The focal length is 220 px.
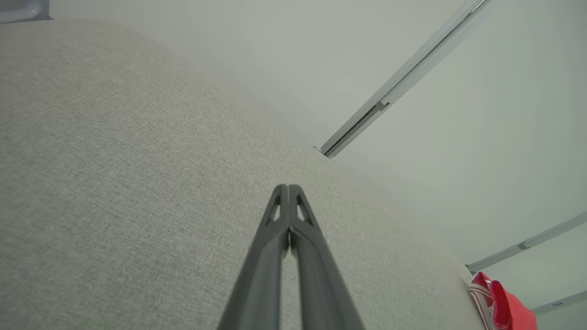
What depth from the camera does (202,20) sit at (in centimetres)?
63.3

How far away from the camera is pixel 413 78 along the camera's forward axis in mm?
686

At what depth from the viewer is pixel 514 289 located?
1.235 meters

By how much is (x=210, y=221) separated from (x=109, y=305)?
0.091 meters

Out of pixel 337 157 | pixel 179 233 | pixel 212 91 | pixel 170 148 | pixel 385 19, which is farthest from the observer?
pixel 337 157

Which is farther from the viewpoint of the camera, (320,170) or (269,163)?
(320,170)

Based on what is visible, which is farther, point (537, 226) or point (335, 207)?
point (537, 226)

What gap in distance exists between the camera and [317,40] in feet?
2.115

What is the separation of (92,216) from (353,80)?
0.719m

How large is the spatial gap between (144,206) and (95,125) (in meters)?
0.094

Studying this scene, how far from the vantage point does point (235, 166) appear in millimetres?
271

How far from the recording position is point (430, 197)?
942 mm

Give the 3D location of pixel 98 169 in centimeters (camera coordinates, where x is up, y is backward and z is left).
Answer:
(0.4, -17.1, 15.8)

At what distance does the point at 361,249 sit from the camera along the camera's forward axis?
0.325m

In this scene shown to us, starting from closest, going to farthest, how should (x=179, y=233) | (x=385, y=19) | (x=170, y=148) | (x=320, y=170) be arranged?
(x=179, y=233) < (x=170, y=148) < (x=320, y=170) < (x=385, y=19)

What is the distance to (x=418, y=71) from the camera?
2.216ft

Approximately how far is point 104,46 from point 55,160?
210 millimetres

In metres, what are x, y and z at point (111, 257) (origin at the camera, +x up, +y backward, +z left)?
(-0.055, -0.143, 0.123)

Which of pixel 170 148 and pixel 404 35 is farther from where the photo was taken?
pixel 404 35

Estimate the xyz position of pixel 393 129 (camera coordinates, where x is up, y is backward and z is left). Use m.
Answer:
(0.156, -0.785, -0.340)

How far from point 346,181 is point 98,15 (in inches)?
34.43

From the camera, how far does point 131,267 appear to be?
0.481ft

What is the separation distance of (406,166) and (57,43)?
94.5 cm
